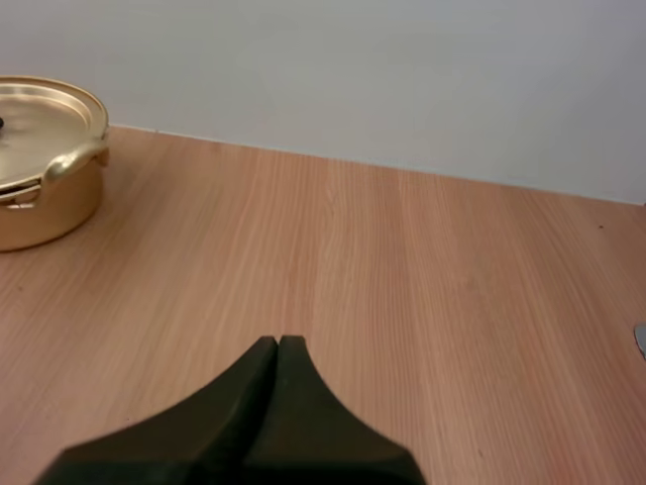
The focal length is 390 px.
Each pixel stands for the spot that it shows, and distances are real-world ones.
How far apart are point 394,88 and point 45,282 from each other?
1.182ft

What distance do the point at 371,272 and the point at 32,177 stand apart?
0.883ft

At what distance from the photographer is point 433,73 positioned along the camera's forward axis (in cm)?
39.0

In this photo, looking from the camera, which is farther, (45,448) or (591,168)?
(591,168)

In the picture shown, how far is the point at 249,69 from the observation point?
39.7cm

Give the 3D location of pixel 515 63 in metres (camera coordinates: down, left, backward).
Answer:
(-0.179, -0.185, -0.378)

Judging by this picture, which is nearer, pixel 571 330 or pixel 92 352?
pixel 92 352

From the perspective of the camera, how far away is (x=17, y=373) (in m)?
0.25

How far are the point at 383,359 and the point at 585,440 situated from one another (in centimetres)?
15.0

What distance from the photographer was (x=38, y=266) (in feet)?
1.01

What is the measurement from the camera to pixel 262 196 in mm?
402

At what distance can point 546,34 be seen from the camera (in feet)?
1.18

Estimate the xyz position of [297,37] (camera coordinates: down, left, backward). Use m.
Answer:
(-0.200, 0.027, -0.373)

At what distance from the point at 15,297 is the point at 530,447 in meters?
0.38

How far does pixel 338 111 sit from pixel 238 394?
391 millimetres

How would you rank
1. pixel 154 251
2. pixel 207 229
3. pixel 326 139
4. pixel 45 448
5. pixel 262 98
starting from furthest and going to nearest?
pixel 326 139 > pixel 262 98 > pixel 207 229 > pixel 154 251 > pixel 45 448

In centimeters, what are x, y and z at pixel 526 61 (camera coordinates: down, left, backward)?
(-18.0, -19.5, -37.6)

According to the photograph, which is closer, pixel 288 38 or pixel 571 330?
pixel 571 330

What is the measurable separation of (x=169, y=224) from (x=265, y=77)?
0.18 meters

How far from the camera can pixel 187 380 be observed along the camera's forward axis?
26.3cm

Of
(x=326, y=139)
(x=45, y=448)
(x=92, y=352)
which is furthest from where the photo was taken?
(x=326, y=139)

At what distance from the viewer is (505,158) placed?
45.3 centimetres

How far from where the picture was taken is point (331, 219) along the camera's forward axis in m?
0.39
